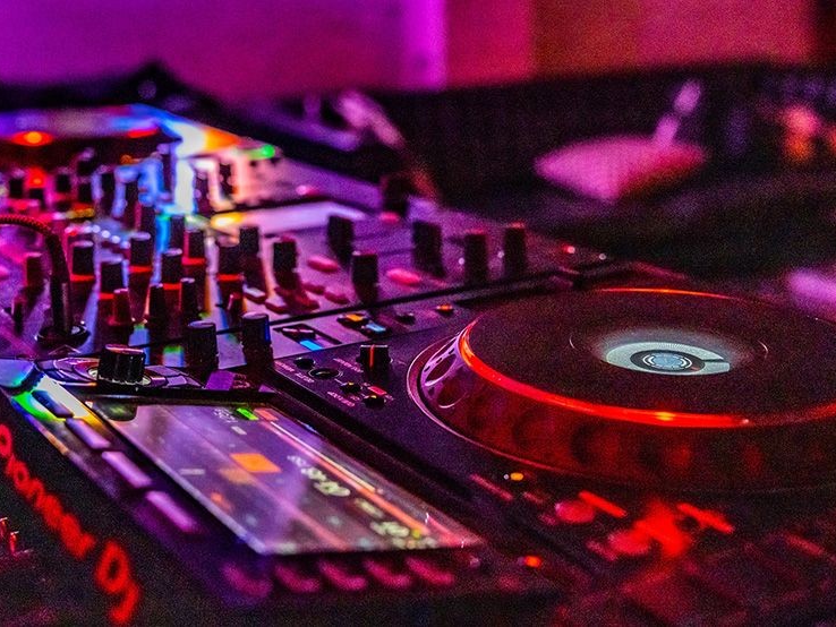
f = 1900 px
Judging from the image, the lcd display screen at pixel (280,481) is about 14.7 centimeters long.
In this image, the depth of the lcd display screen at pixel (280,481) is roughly 68.4 centimeters.
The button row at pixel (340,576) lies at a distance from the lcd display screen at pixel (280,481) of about 7.3 centimeters.
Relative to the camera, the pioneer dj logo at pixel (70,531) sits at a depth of 70.2 centimeters.
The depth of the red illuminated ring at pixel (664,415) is 69.9 centimeters.
